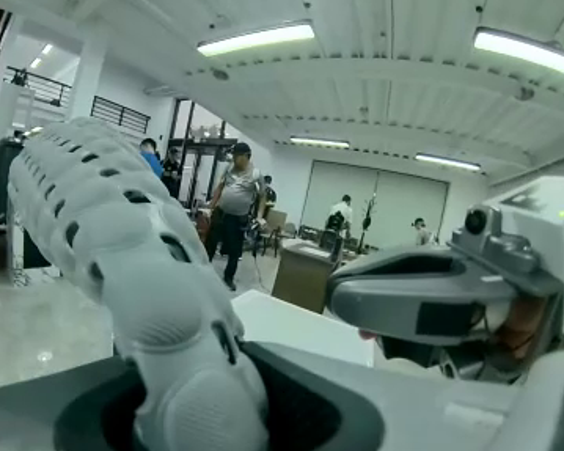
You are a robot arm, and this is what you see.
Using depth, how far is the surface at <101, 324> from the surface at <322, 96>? 3.91 m
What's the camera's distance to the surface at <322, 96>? 3.41 m
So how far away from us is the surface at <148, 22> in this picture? 1.81 m
